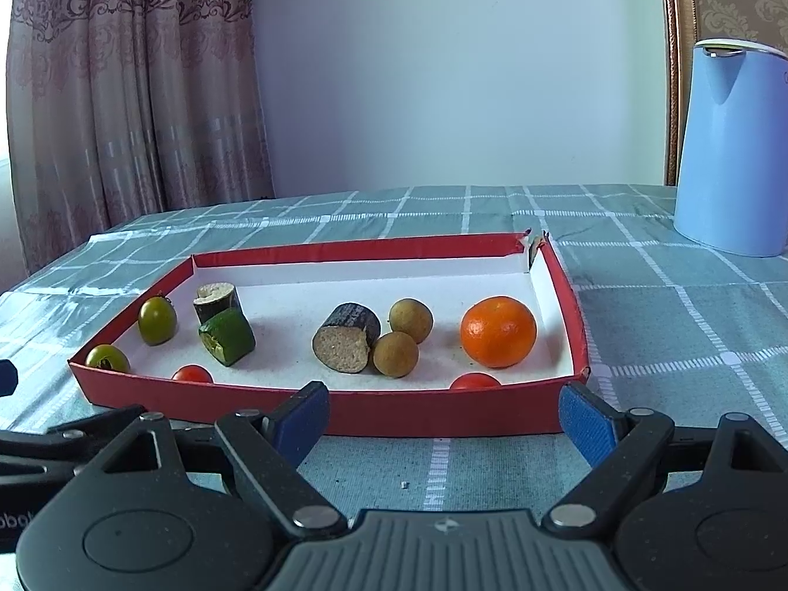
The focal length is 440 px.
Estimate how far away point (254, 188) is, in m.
1.376
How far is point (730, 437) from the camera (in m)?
0.072
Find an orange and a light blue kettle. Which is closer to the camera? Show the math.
Orange: at (496, 330), depth ≈ 24.4 cm
Light blue kettle: at (737, 161), depth ≈ 37.3 cm
Compare the depths: 24.4 < 37.3
Closer: orange
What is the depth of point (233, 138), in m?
1.254
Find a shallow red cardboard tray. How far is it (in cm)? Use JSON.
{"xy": [516, 406], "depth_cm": 19.1}
